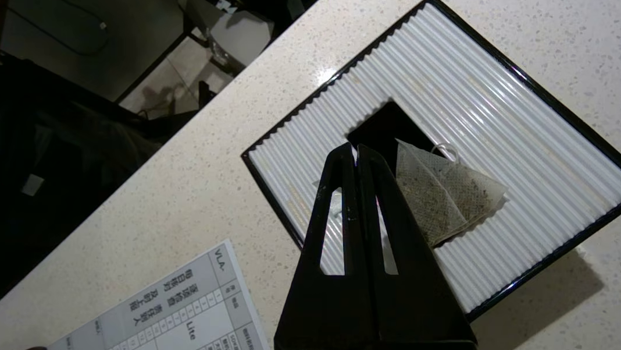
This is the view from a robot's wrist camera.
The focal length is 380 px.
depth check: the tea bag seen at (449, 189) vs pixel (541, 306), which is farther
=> pixel (541, 306)
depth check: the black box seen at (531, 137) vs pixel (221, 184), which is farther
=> pixel (221, 184)
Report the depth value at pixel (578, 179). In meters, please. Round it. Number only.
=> 0.15
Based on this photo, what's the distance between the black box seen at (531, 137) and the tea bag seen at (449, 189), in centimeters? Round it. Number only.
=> 4
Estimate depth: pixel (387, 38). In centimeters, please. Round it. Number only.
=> 20
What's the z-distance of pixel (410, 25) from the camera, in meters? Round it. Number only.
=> 0.20
